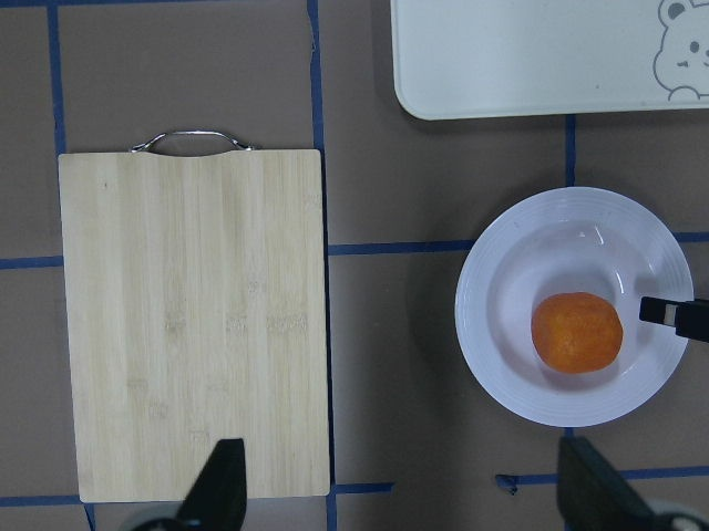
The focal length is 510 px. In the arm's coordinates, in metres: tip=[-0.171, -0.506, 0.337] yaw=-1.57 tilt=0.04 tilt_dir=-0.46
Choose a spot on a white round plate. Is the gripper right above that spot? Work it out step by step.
White round plate: pixel (574, 238)
Going straight down, the gripper lands at: (364, 303)
Offset right in the image ≈ 0.197 m
Offset up in the image ≈ 0.062 m
Image right, in the arm's axes = (cos(yaw), sin(yaw)) = (cos(-1.57), sin(-1.57)) = (0.001, -1.000)
Image up, in the arm's axes = (-sin(yaw), cos(yaw)) = (1.000, 0.001)
Move = offset right · image right + offset up · image up = 0.197 · (0.001, -1.000) + 0.062 · (1.000, 0.001) = (0.062, -0.197) m
Goal = tip + move = (-0.171, -0.506) + (0.062, -0.197) = (-0.109, -0.703) m
Length of the move = √(0.062² + (-0.197)²) = 0.207 m
Lined up (within 0.02 m)? 0.207 ≥ 0.02, so no
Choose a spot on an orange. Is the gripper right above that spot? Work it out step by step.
Orange: pixel (577, 329)
Going straight down, the gripper lands at: (364, 303)
Offset right in the image ≈ 0.180 m
Offset up in the image ≈ -0.015 m
Image right, in the arm's axes = (cos(yaw), sin(yaw)) = (cos(-1.57), sin(-1.57)) = (0.001, -1.000)
Image up, in the arm's axes = (-sin(yaw), cos(yaw)) = (1.000, 0.001)
Move = offset right · image right + offset up · image up = 0.180 · (0.001, -1.000) + (-0.015) · (1.000, 0.001) = (-0.015, -0.180) m
Goal = tip + move = (-0.171, -0.506) + (-0.015, -0.180) = (-0.186, -0.686) m
Length of the move = √((-0.015)² + (-0.180)²) = 0.181 m
Lined up (within 0.02 m)? 0.181 ≥ 0.02, so no
